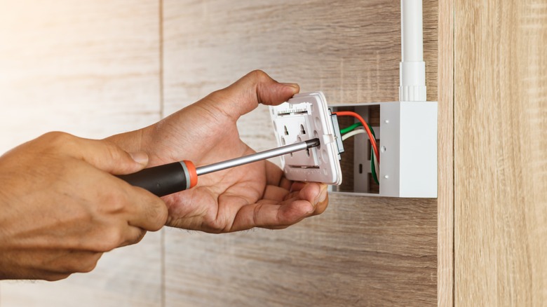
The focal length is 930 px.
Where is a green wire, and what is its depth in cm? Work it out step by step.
Location: (372, 149)
Edge pixels: (353, 124), (379, 183)
Apparent size = √((379 - 353)² + (183 - 124)²) = 64 px
Actual size ≈ 5.7 cm
Distance from the camera = focal length · actual size / apparent size = 930 · 5.7 / 64 = 82.8 cm
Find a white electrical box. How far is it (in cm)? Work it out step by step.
Location: (394, 151)
Edge pixels: (372, 194), (418, 101)
Apparent size = √((418 - 372)² + (194 - 101)²) = 104 px
Actual size ≈ 8.6 cm
Distance from the camera = focal length · actual size / apparent size = 930 · 8.6 / 104 = 76.9 cm
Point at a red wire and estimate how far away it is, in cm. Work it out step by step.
Location: (365, 129)
Edge pixels: (346, 111), (379, 162)
Apparent size = √((379 - 346)² + (162 - 111)²) = 61 px
Actual size ≈ 5.3 cm
Distance from the camera = focal length · actual size / apparent size = 930 · 5.3 / 61 = 80.8 cm
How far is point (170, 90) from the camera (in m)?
1.019
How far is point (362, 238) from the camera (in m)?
0.828
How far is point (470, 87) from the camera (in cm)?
76.8
